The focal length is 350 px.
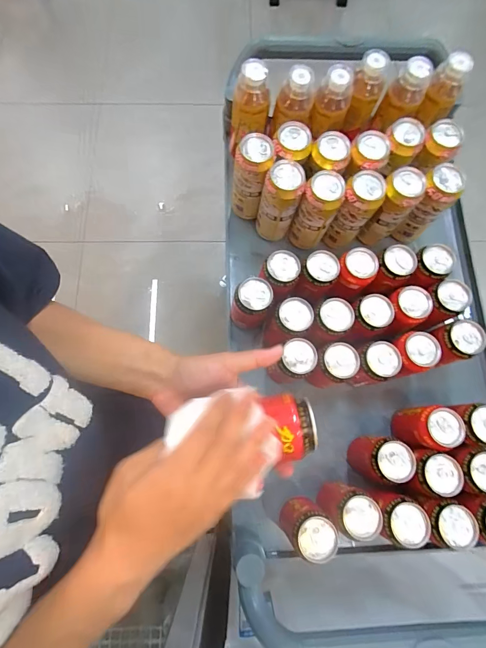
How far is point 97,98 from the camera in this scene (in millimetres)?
1777

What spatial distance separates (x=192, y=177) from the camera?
1717 millimetres

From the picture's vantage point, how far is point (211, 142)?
1.620 metres

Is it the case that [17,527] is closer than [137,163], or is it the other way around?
[17,527]

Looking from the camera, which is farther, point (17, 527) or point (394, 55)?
point (394, 55)

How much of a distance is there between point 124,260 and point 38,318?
4.501 ft

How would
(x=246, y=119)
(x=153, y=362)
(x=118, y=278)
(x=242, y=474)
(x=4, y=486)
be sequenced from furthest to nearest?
(x=118, y=278) → (x=246, y=119) → (x=153, y=362) → (x=242, y=474) → (x=4, y=486)

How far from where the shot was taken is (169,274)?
5.566ft

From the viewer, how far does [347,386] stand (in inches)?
25.05

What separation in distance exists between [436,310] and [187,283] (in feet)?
3.769

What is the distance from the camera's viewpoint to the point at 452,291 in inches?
22.21

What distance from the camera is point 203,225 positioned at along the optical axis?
1719 millimetres

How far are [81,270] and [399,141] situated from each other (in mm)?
1519

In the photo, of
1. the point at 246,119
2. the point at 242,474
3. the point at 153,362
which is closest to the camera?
the point at 242,474

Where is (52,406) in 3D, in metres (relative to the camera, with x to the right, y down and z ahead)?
(-0.163, 0.070, 0.298)

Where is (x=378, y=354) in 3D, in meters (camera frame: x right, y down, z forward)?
(0.209, 0.047, 0.536)

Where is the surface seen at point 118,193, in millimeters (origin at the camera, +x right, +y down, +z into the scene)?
(-634, -661, 1769)

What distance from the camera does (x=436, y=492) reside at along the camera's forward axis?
1.602ft

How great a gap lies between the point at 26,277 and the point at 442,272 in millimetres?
593

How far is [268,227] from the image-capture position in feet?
2.207

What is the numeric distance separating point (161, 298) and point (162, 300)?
0.039ft

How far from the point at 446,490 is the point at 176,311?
4.215 feet
